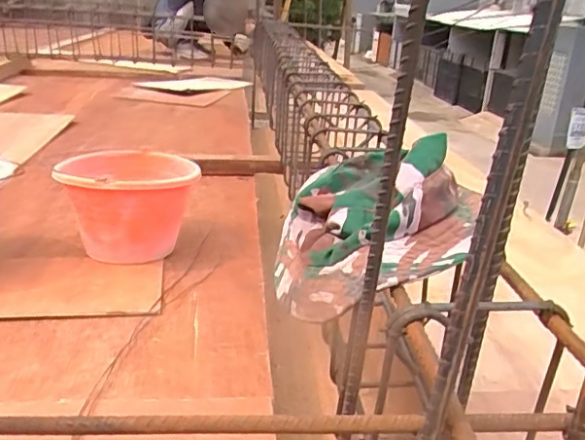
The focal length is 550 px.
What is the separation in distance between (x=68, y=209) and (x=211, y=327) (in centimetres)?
56.9

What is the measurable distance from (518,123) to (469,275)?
3.00 inches

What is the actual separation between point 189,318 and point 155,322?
0.169 feet

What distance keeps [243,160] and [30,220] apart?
2.128 ft

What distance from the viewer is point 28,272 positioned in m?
0.97

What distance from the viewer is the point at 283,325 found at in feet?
3.84

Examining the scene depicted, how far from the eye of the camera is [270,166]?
1636 mm

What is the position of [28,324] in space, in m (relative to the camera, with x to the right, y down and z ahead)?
(-0.394, 0.156, 0.822)

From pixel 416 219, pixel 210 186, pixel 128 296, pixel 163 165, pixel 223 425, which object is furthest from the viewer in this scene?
pixel 210 186

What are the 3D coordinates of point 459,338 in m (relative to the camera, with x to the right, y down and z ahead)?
(0.085, 0.060, 0.281)

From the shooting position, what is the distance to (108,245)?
993 millimetres

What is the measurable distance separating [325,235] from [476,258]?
295 mm

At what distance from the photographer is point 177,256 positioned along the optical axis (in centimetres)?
106.8

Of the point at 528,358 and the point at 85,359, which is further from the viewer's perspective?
the point at 528,358

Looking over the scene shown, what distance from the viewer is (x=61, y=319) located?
32.95 inches

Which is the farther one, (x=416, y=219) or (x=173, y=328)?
(x=173, y=328)

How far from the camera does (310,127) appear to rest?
1006mm

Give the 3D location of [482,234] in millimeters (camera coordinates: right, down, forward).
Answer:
(89, 7, 257)

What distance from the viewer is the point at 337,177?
25.36 inches

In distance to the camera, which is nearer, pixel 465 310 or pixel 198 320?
pixel 465 310

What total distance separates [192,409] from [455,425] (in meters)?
0.46

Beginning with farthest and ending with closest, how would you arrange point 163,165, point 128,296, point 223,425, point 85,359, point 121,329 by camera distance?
point 163,165
point 128,296
point 121,329
point 85,359
point 223,425

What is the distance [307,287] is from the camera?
21.15 inches
